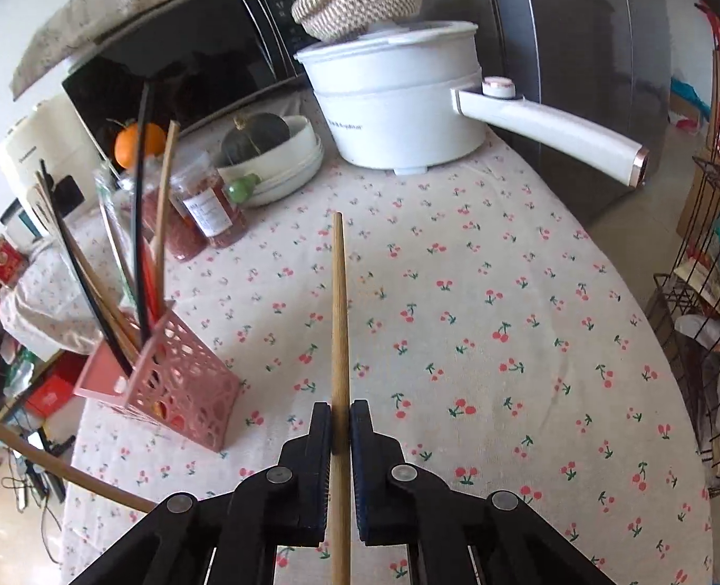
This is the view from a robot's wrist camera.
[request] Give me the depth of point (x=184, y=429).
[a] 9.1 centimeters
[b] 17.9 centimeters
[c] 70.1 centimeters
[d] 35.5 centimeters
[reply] [b] 17.9 centimeters
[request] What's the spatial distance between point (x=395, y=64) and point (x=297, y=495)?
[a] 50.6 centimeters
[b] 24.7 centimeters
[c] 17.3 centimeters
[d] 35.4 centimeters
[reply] [d] 35.4 centimeters
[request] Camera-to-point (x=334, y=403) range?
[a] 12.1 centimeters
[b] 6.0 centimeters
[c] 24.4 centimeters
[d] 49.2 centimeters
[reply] [a] 12.1 centimeters
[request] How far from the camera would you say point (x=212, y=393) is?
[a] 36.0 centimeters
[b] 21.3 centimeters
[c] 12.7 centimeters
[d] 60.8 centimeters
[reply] [b] 21.3 centimeters
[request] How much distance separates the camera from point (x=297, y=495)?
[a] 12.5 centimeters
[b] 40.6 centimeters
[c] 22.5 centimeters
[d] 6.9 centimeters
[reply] [d] 6.9 centimeters
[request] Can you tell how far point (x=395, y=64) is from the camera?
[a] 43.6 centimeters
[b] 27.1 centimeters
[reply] [b] 27.1 centimeters
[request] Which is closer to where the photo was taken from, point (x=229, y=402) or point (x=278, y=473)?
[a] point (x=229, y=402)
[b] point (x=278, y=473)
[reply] [b] point (x=278, y=473)
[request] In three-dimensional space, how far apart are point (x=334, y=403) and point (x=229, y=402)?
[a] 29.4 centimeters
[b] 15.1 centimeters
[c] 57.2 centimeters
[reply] [b] 15.1 centimeters
